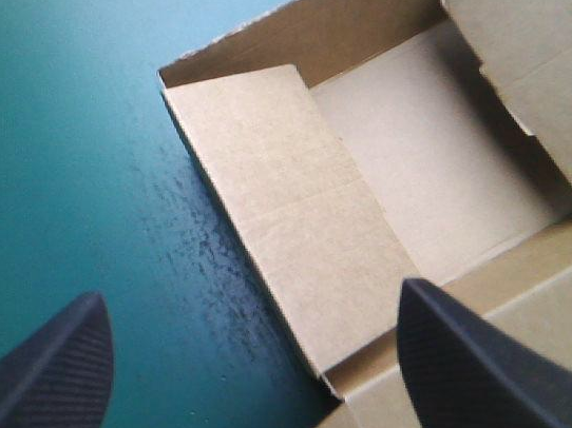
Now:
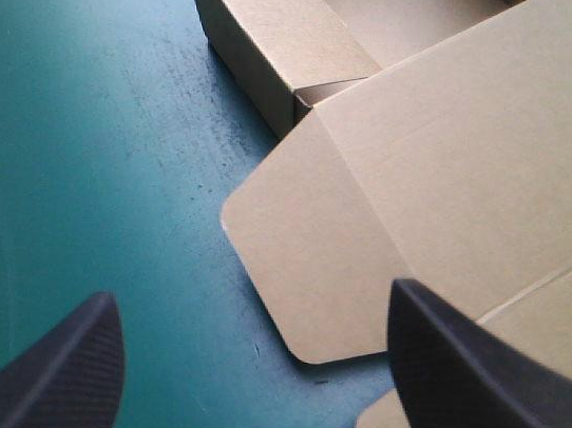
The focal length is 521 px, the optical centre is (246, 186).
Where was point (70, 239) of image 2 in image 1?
out of view
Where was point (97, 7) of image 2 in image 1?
[33, 108]
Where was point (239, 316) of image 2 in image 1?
out of view
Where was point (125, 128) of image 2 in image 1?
hidden
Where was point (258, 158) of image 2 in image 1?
[268, 370]
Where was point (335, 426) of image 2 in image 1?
out of view
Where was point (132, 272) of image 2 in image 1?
out of view
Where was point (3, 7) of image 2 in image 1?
out of view
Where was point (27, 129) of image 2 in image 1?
out of view
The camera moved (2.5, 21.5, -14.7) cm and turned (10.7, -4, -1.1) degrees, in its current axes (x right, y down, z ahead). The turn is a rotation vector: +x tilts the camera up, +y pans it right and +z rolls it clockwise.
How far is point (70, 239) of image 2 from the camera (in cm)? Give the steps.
Match in image 1: out of view, so can't triangulate
Depth ≈ 45.0 cm
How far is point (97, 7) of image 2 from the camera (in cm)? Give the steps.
Match in image 1: (33, 108)
Lens distortion: small
With the camera's turn undone = (33, 108) rotated by (-10.7, 4, 1.1) degrees = (77, 203)
Disparity in y = 203 - 7 = 196 px
Pixels from centre = 203 - 186 = 17 px
Depth = (focal length * move down - pixels from centre * move ahead) / disparity = (521 * 21.5 - 17 * (-14.7)) / 196 = (11201.5 - (-249.9)) / 196 = 11451.4 / 196 = 58.4 cm
